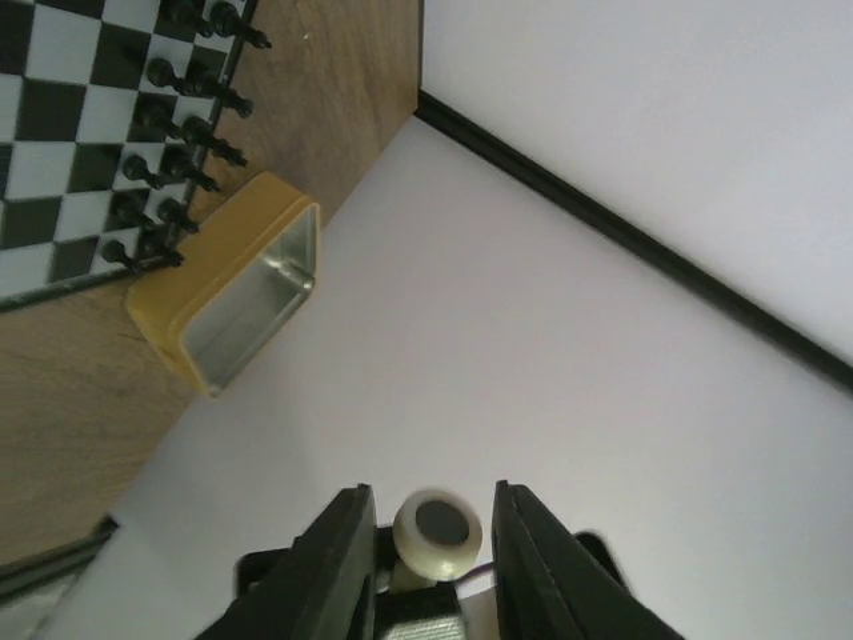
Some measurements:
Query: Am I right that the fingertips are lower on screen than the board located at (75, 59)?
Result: yes
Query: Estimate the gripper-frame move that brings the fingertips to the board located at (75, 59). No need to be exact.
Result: left 17 cm, then up 8 cm, then forward 20 cm
